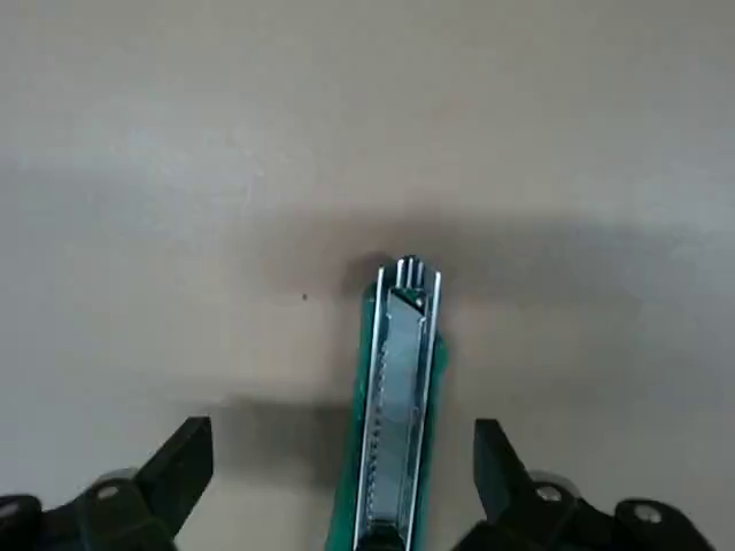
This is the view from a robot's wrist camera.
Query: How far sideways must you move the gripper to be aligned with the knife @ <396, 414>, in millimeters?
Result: right 18 millimeters
